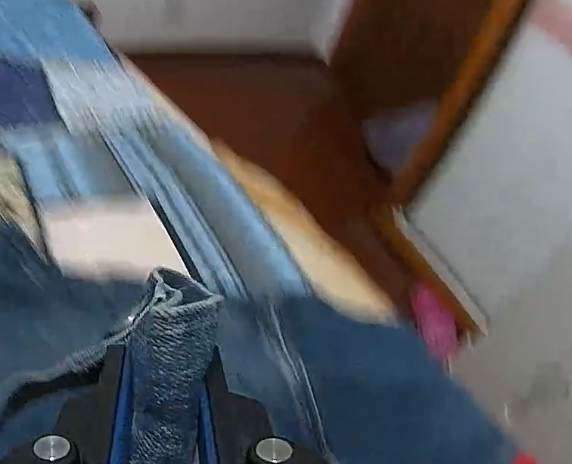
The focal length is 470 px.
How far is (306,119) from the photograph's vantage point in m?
1.784

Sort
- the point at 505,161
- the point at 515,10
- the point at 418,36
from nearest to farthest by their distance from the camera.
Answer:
the point at 515,10
the point at 505,161
the point at 418,36

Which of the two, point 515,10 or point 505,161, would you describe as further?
point 505,161

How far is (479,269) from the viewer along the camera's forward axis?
4.033 feet

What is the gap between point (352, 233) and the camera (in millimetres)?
1403

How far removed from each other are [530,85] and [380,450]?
40.39 inches

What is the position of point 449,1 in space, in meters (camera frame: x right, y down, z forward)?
(0.701, -0.893, 1.622)

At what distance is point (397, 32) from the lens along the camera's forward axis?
6.019 ft

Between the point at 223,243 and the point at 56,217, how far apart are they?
0.131 m

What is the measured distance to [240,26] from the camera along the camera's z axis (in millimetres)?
1840

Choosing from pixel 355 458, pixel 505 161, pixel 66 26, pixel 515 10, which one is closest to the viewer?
pixel 355 458

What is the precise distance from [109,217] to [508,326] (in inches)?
34.51

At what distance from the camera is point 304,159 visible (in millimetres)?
1587

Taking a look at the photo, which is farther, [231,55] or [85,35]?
[231,55]

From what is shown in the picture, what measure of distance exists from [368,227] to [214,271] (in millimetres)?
1165

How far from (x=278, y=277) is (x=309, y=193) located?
112.0 cm

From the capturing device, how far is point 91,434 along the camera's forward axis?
0.246 ft

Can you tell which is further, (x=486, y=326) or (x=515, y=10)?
(x=486, y=326)

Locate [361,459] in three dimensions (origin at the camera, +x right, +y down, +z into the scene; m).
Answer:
(0.053, 0.137, 0.261)

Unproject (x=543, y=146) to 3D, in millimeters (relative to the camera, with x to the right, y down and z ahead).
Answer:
(645, -204, 1003)

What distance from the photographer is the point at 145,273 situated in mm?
308

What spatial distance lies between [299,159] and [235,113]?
29.1 centimetres

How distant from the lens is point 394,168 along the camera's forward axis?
160.9 cm
